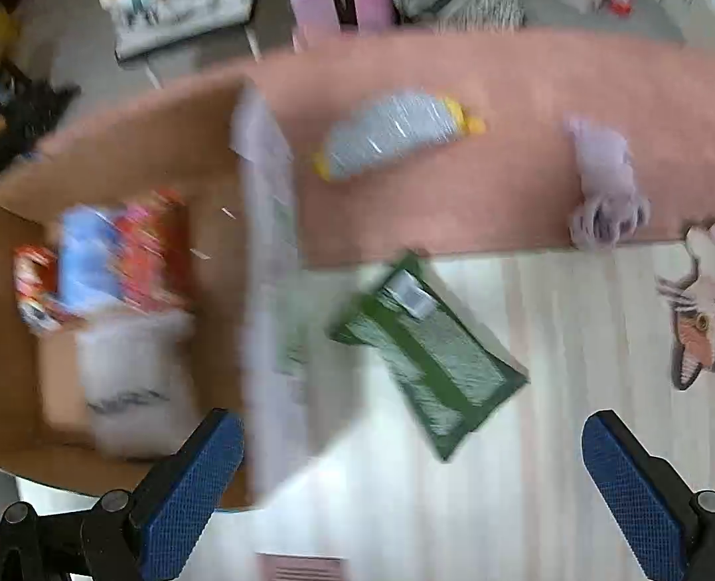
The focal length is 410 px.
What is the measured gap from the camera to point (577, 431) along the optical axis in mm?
265

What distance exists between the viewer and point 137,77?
134.6 centimetres

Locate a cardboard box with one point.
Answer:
(3, 303)

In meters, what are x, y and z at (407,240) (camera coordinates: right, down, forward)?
(0.038, -0.039, 0.309)

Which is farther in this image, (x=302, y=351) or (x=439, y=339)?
(x=302, y=351)

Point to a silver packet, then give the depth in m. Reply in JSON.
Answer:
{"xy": [388, 137], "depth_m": 0.303}

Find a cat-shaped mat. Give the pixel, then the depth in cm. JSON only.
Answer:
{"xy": [714, 303], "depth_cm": 25.9}

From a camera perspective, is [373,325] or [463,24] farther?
[463,24]

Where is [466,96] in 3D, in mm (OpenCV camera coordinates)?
(92, -173, 323)

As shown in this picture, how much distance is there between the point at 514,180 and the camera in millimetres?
305

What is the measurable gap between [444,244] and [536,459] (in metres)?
0.179

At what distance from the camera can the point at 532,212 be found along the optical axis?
0.298 m

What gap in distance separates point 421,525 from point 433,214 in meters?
0.240

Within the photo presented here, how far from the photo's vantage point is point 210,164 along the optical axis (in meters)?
0.313

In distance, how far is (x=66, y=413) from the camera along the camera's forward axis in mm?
322

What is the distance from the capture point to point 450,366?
26.2 centimetres

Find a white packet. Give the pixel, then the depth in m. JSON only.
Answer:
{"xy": [129, 376], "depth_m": 0.256}

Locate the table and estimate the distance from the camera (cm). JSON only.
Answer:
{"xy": [481, 509], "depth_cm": 26.5}

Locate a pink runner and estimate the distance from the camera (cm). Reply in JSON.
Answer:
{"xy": [548, 78], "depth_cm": 31.7}

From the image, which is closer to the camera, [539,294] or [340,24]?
[539,294]

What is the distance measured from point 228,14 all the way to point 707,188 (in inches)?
39.07

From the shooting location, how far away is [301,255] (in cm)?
31.7

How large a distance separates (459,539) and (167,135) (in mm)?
375
